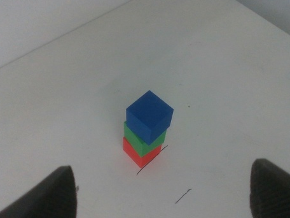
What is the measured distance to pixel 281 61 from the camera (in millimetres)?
690

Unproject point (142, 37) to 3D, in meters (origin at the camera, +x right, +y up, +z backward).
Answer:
(-0.007, 0.180, -0.728)

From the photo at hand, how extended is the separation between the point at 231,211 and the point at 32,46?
1.772ft

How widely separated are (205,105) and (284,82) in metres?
0.202

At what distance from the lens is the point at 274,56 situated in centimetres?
69.7

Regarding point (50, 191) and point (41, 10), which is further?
point (41, 10)

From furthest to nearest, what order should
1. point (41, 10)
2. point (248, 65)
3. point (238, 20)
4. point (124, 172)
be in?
point (238, 20), point (248, 65), point (41, 10), point (124, 172)

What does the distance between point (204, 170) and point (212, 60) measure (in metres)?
0.285

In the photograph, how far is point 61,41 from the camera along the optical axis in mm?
713

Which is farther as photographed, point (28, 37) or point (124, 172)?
point (28, 37)

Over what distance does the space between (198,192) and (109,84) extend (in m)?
0.300

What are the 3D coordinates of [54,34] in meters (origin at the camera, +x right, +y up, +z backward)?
(-0.209, 0.173, -0.680)

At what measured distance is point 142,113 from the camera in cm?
41.3

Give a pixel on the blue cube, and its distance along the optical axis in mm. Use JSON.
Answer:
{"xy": [150, 115], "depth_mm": 411}

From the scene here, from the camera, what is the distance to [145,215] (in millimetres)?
481

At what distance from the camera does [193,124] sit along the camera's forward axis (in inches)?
23.04

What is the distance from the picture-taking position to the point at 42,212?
90 mm

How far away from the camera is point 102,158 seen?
54.0cm
